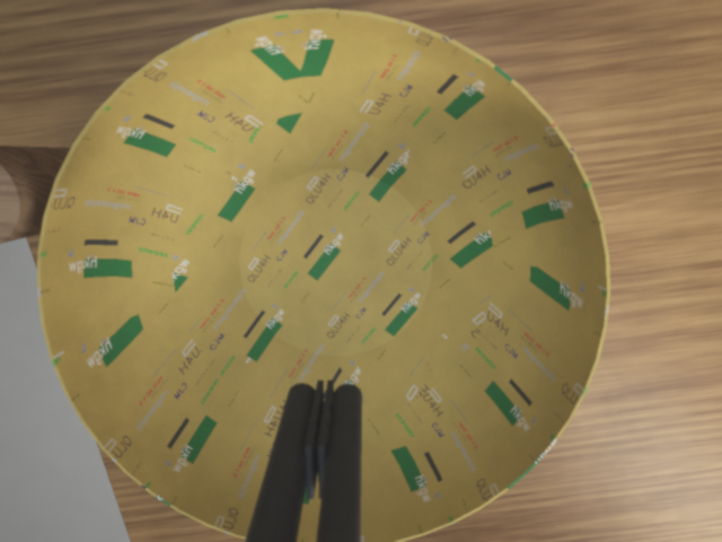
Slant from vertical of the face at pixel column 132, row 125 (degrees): 10
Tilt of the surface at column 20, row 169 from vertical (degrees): 0
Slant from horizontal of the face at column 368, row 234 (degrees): 0
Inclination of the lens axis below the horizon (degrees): 75
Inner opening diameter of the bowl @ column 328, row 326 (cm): 19.5
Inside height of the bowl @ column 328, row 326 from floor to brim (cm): 8.0
